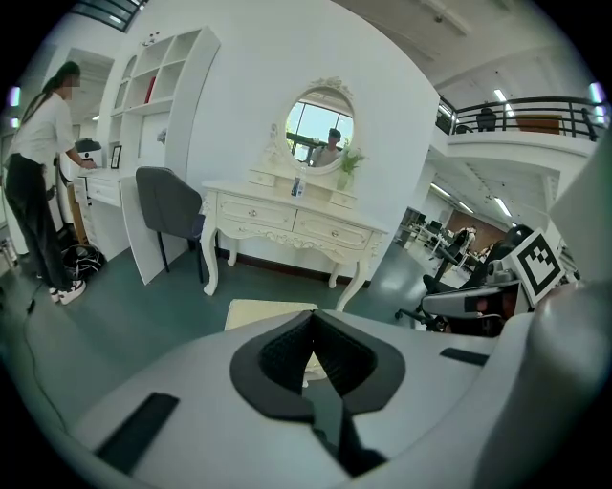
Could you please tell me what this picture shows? It shows a wide, fisheye view of an indoor space with an ornate white dressing table, a dark grey chair, white shelves and a person standing on the left, with a black gripper in the foreground.
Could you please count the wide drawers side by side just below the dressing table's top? Two drawers.
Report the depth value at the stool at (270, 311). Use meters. 0.487 m from the camera.
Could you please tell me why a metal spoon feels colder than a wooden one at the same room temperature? Metal conducts heat away from your hand faster than wood does.
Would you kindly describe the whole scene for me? A white dressing table with a mirror stands against a white wall, with a dark grey chair and a white desk with shelves to its left, where a person in a light top and dark trousers is standing. On the right, the space opens into a work area with chairs and ceiling lights, below an upper level with a dark railing. A black gripper and a pale grey surface fill the foreground, and a black-and-white square marker is visible on the right.
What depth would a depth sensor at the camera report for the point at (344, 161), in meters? The camera is 0.816 m from the point at (344, 161).
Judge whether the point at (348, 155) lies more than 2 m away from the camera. no
